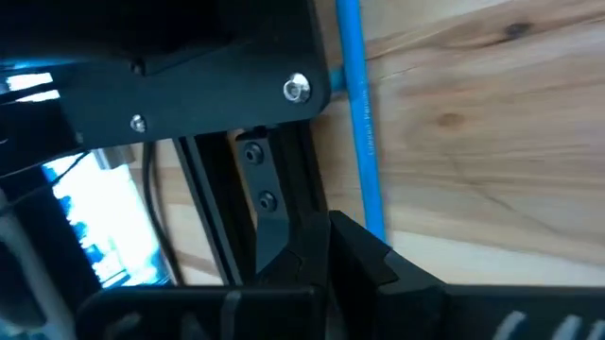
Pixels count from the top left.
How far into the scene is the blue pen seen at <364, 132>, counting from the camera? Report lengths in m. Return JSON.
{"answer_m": 0.115}
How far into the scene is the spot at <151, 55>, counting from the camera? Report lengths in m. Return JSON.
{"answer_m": 0.099}
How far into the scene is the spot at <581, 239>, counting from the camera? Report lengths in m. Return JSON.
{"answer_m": 0.091}
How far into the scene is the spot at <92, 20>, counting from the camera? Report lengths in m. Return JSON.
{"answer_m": 0.074}
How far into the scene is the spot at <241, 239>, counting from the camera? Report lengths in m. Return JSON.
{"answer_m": 0.178}
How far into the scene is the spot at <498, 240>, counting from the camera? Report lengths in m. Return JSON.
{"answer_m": 0.106}
